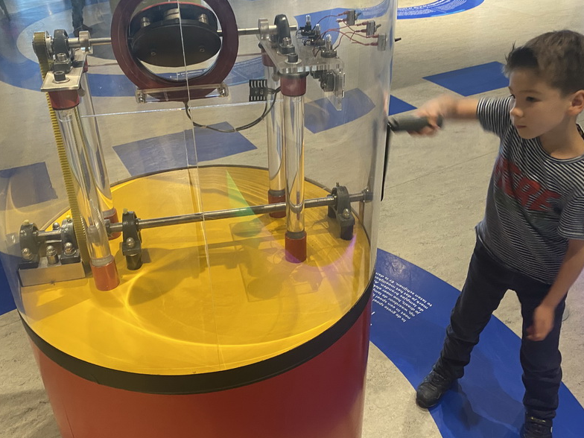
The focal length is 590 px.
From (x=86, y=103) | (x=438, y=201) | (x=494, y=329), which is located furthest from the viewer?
(x=438, y=201)

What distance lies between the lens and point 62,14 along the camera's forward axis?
1.06 metres

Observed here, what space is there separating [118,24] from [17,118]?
374 millimetres

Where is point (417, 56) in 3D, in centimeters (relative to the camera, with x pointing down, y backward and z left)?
(-119, -430, -92)

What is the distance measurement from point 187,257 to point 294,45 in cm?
45

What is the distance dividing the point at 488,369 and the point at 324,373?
2.95ft

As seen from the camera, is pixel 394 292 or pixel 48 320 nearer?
pixel 48 320

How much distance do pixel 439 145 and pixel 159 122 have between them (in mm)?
2124

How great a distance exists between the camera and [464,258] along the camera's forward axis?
2181 mm

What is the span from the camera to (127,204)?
1.31 meters

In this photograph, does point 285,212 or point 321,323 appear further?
point 285,212

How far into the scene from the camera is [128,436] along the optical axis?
93cm

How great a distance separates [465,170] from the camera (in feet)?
9.11

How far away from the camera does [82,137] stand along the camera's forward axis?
913 millimetres

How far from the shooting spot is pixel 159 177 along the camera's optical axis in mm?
1416

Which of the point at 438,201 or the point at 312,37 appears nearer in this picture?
the point at 312,37

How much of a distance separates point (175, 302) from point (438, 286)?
4.09ft

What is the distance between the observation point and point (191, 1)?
973 mm

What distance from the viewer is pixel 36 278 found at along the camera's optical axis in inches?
41.2

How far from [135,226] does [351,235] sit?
420mm

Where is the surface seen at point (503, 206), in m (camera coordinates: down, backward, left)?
(-0.03, -1.25, -0.45)

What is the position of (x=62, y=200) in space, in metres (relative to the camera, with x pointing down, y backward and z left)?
(-0.04, -1.30, 0.51)

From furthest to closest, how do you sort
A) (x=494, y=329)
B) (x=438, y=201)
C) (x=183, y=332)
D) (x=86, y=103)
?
(x=438, y=201)
(x=494, y=329)
(x=86, y=103)
(x=183, y=332)
